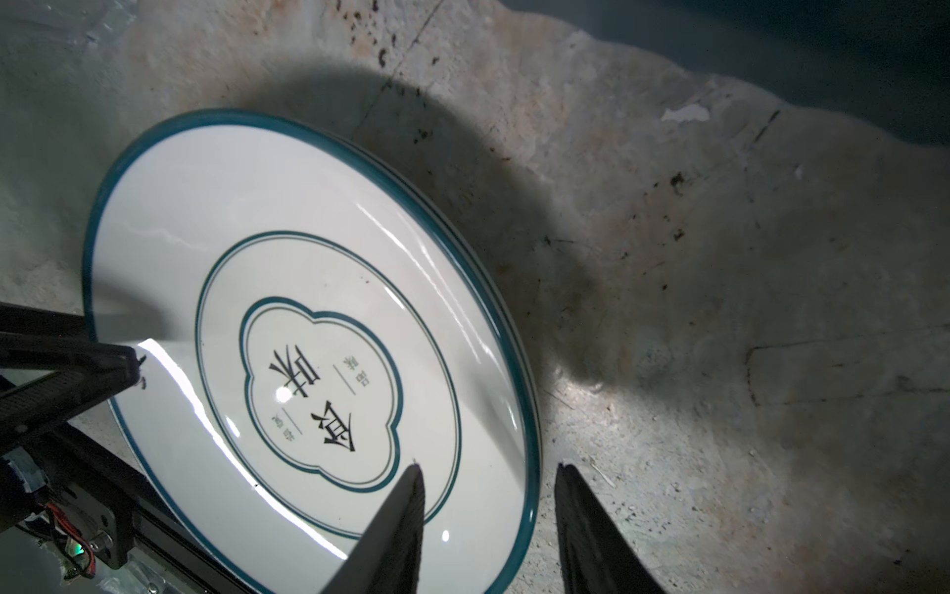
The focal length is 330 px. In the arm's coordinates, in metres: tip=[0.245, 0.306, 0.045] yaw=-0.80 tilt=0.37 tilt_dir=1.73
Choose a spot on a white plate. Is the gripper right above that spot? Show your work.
White plate: at (308, 306)
Going straight down, the gripper lands at: (498, 447)
Gap right in the picture ~ -0.079 m
Gap up in the picture ~ 0.035 m
Picture right, in the arm's axes = (cos(yaw), sin(yaw)) = (cos(-0.80), sin(-0.80)) = (0.697, -0.717)
Picture up, in the arm's axes = (-sin(yaw), cos(yaw)) = (0.717, 0.697)
Move = gap right * picture right + gap up * picture up = -0.079 * (0.697, -0.717) + 0.035 * (0.717, 0.697) = (-0.030, 0.081) m
Goal = tip + move = (0.245, 0.306) + (-0.030, 0.081) = (0.215, 0.387) m
Distance to move = sqrt((-0.030)**2 + 0.081**2) = 0.086 m
Lined up (within 0.02 m)? 0.086 >= 0.02, so no
